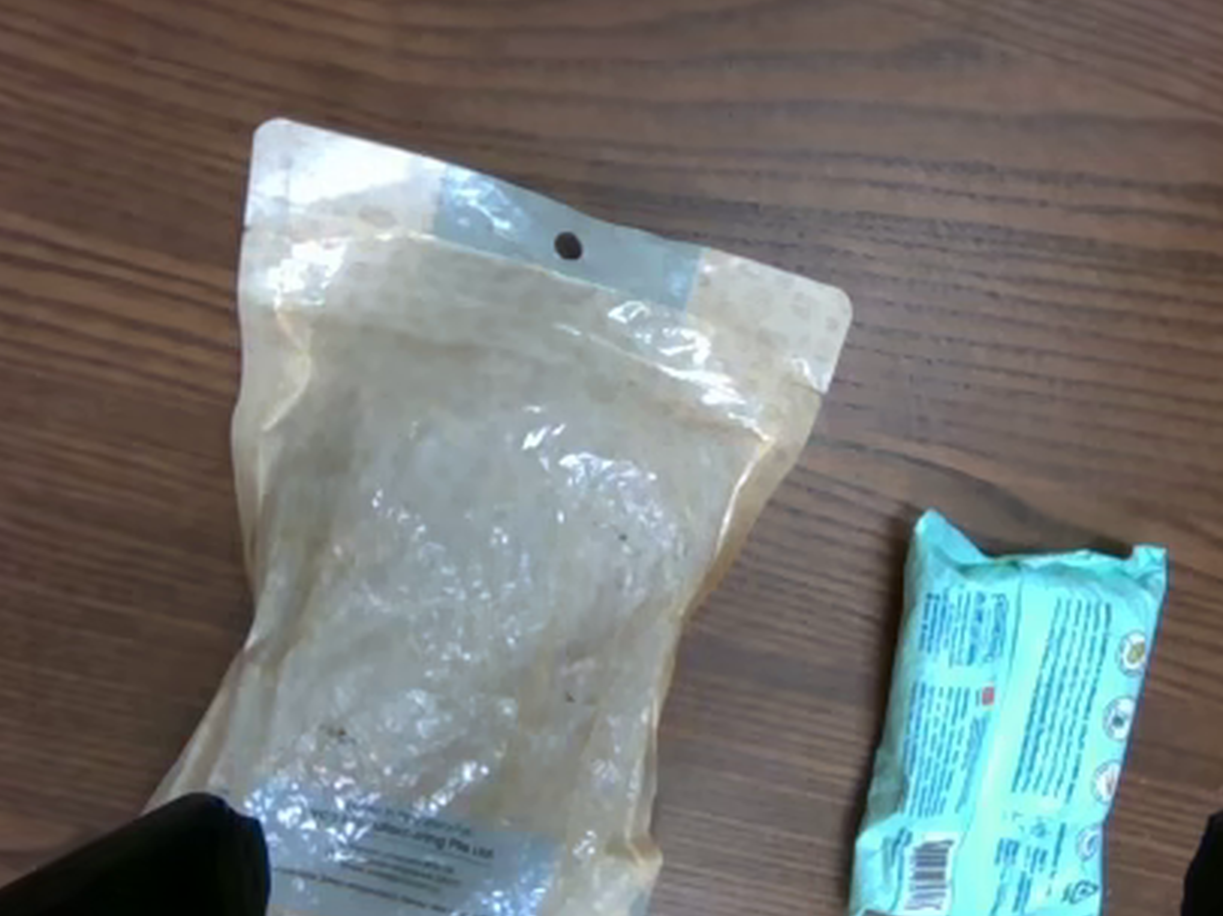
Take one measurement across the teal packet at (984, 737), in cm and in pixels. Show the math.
Physical size ≈ 7.0 cm
Endpoints: (888, 720), (1119, 762)
Apparent size = √((1119 − 888)² + (762 − 720)²) = 235 px
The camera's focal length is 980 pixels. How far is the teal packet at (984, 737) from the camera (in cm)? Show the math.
Depth = focal length × physical size / apparent size = 980 × 7.0 / 235 = 29.2 cm
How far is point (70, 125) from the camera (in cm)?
25.9
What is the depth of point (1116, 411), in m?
0.303
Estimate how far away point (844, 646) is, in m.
0.298
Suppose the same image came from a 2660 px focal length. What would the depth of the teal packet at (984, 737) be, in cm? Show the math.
Depth = focal length × physical size / apparent size = 2660 × 7.0 / 235 = 79.2 cm
